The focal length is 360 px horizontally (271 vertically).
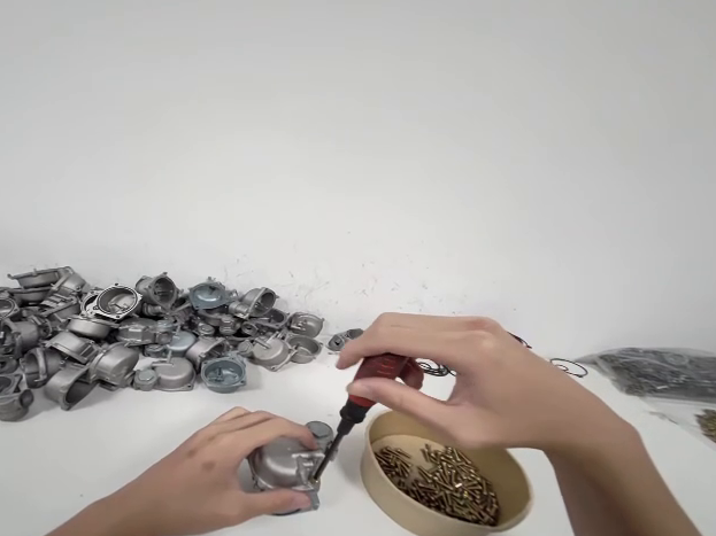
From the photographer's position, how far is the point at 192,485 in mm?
214

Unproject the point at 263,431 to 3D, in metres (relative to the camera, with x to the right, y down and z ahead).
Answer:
(-0.072, 0.166, 0.255)

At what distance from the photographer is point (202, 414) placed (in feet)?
1.171

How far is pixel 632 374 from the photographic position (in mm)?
711

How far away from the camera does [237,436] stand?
9.66 inches

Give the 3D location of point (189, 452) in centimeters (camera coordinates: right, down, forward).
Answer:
(-12.4, 18.4, 23.4)

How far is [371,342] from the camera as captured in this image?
20.1 centimetres

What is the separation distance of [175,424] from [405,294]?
16.68 inches

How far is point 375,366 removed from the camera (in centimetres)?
21.3

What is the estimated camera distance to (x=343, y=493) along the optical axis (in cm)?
33.1

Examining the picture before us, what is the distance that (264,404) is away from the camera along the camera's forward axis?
42.2cm

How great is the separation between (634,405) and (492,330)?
0.615 m

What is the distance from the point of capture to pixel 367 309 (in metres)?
0.621

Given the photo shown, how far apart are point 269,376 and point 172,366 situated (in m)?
0.138

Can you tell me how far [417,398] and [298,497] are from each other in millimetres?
166

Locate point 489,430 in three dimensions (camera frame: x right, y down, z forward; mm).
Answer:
(59, 102, 183)
